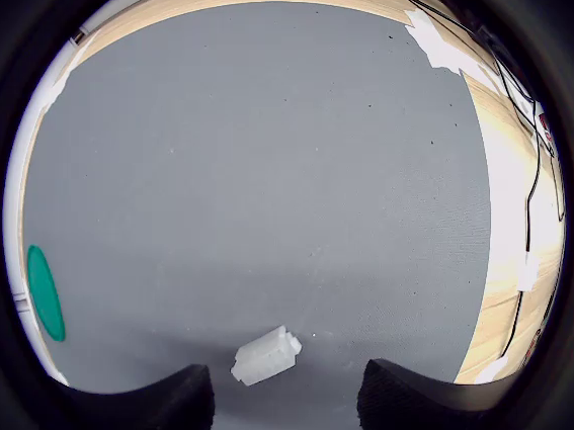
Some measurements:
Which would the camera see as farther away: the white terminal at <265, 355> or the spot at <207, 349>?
spot at <207, 349>
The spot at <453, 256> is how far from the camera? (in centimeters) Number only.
11.6
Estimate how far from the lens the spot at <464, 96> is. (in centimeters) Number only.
12.4
